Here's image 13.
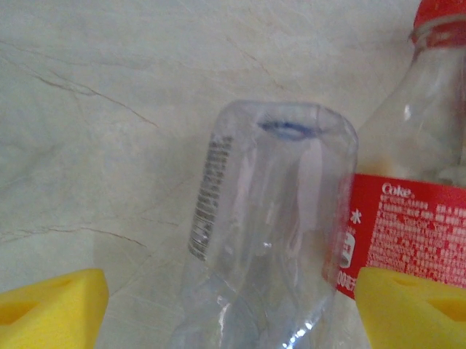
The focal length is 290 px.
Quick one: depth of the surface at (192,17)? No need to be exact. 13 cm
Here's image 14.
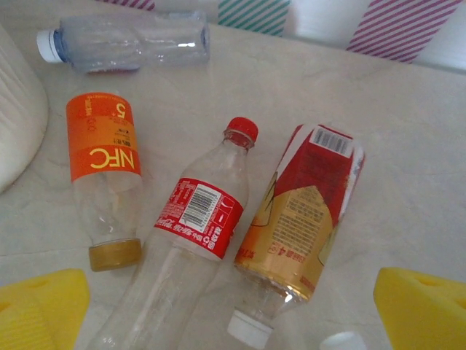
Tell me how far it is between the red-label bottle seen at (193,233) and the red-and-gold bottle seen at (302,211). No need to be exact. 8 cm
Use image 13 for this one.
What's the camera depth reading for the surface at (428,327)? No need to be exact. 6 cm
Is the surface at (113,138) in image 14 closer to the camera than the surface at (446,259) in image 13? no
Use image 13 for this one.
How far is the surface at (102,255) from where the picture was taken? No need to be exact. 13 cm
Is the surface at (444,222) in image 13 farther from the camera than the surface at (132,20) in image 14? no
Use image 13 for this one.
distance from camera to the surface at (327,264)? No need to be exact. 14 cm
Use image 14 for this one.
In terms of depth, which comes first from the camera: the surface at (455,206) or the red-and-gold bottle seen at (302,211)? the red-and-gold bottle seen at (302,211)
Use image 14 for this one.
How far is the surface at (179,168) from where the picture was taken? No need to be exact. 29 cm
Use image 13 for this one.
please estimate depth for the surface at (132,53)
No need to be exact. 12 cm
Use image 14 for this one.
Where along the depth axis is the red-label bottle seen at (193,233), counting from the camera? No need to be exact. 21 cm
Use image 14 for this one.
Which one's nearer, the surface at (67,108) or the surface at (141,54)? the surface at (67,108)
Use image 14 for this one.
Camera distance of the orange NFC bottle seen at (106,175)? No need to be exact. 23 cm
